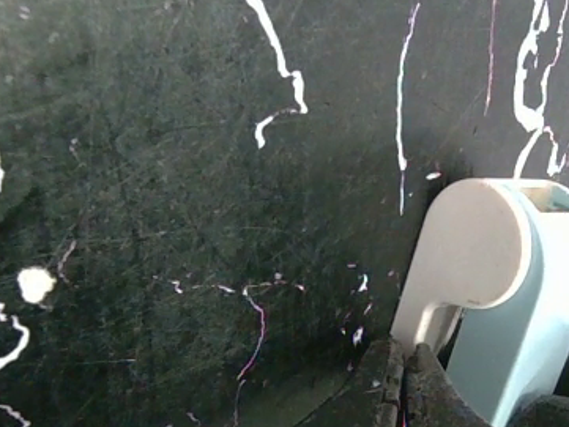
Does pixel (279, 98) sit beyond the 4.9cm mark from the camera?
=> yes
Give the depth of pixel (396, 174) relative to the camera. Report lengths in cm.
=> 12.6cm
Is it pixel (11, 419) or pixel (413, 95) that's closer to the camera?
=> pixel (11, 419)
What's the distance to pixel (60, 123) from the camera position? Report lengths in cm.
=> 7.8cm
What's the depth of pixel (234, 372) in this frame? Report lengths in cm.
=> 11.5cm
